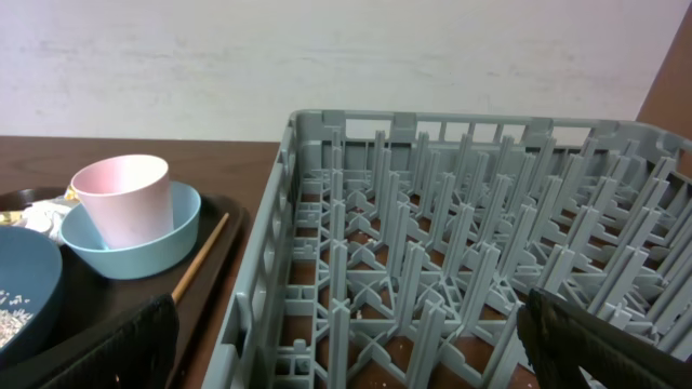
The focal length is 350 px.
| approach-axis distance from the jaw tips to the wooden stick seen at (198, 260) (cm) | 20 |
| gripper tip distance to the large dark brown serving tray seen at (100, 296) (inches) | 12 |
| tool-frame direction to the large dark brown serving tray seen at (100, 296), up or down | down |
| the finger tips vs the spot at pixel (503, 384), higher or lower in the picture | higher |
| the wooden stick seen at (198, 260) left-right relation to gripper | left |
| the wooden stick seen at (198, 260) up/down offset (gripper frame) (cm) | down: 12 |
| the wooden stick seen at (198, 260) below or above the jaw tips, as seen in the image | above |
